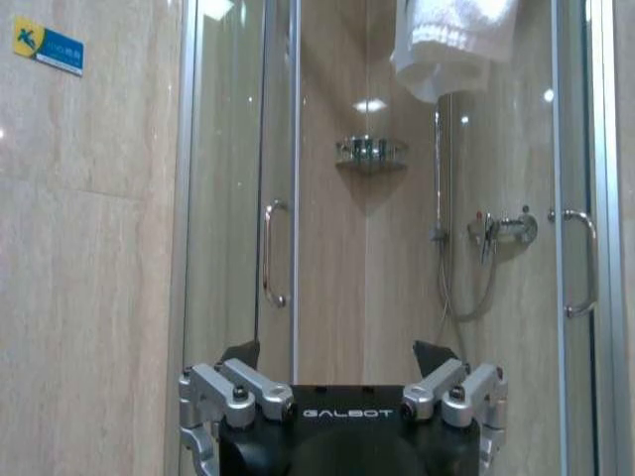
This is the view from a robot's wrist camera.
the spot at pixel column 343, row 374 depth from viewpoint ... 1353 millimeters
depth difference (the spot at pixel column 439, row 126 farther than the spot at pixel column 266, row 168) ... 593 millimeters
the spot at pixel column 399, row 137 distance from viewpoint ... 1360 millimeters
range to the spot at pixel column 614, row 57 ... 851 millimeters
the spot at pixel column 559, row 227 observed depth ... 598 millimeters
the spot at pixel column 439, row 126 / the spot at pixel column 457, row 258 distance ... 387 millimeters
Euclidean distance the spot at pixel column 559, row 227 to the spot at pixel column 343, row 374 ... 937 millimeters
